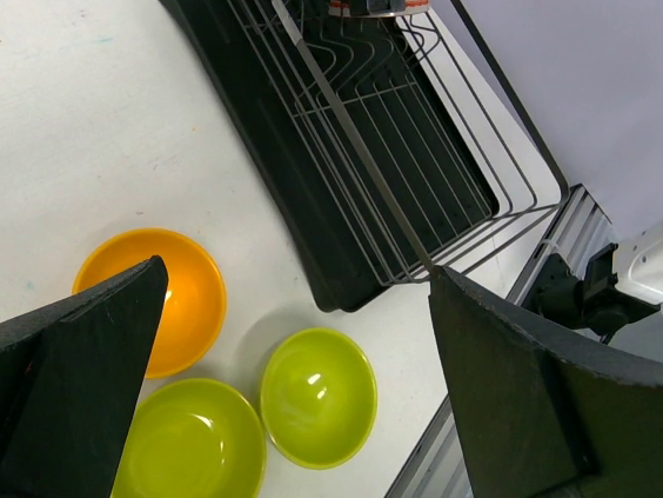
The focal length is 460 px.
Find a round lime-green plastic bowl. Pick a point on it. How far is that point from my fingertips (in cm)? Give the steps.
Where the fingertips would meet: at (296, 273), depth ≈ 14.9 cm
Round lime-green plastic bowl: at (317, 383), depth ≈ 42.1 cm
Forward = object depth - fingertip depth = 42.1 - 14.9 = 27.2 cm
Right of the fingertips ≈ 0.9 cm
Down from the fingertips ≈ 13.3 cm
Distance = √(forward² + right² + down²) = √(27.2² + 0.9² + 13.3²) = 30.3 cm
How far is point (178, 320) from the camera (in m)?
0.38
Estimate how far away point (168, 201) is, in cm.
43.1
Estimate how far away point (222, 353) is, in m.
0.41
